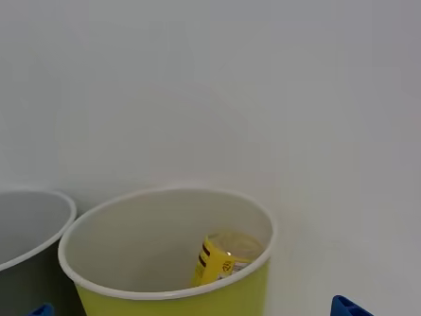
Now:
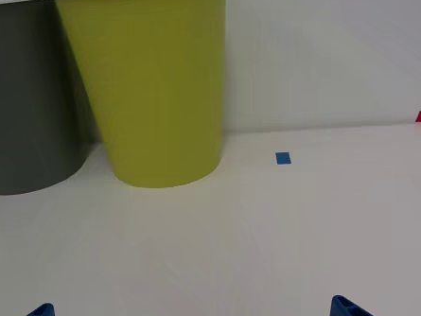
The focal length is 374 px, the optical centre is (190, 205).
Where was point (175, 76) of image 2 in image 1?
out of view
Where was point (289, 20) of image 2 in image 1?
[341, 234]
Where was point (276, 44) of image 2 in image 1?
[323, 256]
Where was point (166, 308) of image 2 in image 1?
out of view
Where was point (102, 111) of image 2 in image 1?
out of view
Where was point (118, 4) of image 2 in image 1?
[142, 309]
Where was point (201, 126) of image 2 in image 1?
out of view
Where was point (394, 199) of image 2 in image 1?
out of view
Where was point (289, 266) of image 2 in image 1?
out of view
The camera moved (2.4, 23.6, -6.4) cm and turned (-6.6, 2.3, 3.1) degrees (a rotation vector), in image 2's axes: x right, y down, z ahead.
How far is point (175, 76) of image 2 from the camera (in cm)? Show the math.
In image 1: out of view, so can't triangulate
Depth by eye ≈ 39.9 cm
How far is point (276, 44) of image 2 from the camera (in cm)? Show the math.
In image 1: (323, 256)
Lens distortion: small
With the camera's turn undone = (323, 256) rotated by (6.6, -2.3, -3.1) degrees = (307, 206)
Disparity in y = 206 − 44 = 162 px
Pixels from centre = 206 − 205 = 1 px
Depth = (focal length × move down − pixels from centre × move ahead) / disparity = (374 × 23.6 − 1 × (-6.4)) / 162 = (8826.4 − (-6.4)) / 162 = 8832.8 / 162 = 54.5 cm
